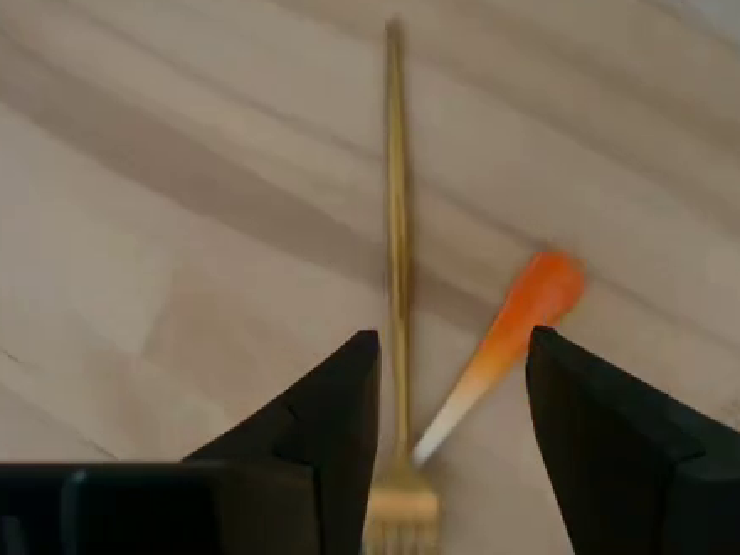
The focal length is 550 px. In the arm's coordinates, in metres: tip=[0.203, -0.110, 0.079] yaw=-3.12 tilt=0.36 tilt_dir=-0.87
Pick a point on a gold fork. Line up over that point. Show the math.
Gold fork: at (397, 269)
Where the gripper would land: (495, 285)
Offset right in the picture ≈ -0.035 m
Offset up in the picture ≈ 0.005 m
Picture right, in the arm's axes = (cos(yaw), sin(yaw)) = (cos(-3.12), sin(-3.12)) = (-1.000, -0.022)
Picture up, in the arm's axes = (-sin(yaw), cos(yaw)) = (0.022, -1.000)
Move = offset right · picture right + offset up · picture up = -0.035 · (-1.000, -0.022) + 0.005 · (0.022, -1.000) = (0.035, -0.004) m
New position = tip + move = (0.203, -0.110) + (0.035, -0.004) = (0.238, -0.114) m
Length of the move = √(0.035² + (-0.004)²) = 0.035 m
Already lined up (within 0.02 m)? 0.035 ≥ 0.02, so no
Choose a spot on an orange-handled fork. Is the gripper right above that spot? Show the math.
Orange-handled fork: at (500, 345)
Where the gripper would land: (495, 285)
Offset right in the picture ≈ 0.003 m
Offset up in the picture ≈ -0.022 m
Picture right, in the arm's axes = (cos(yaw), sin(yaw)) = (cos(-3.12), sin(-3.12)) = (-1.000, -0.022)
Picture up, in the arm's axes = (-sin(yaw), cos(yaw)) = (0.022, -1.000)
Move = offset right · picture right + offset up · picture up = 0.003 · (-1.000, -0.022) + (-0.022) · (0.022, -1.000) = (-0.003, 0.022) m
New position = tip + move = (0.203, -0.110) + (-0.003, 0.022) = (0.200, -0.088) m
Length of the move = √((-0.003)² + 0.022²) = 0.022 m
Lined up (within 0.02 m)? 0.022 ≥ 0.02, so no
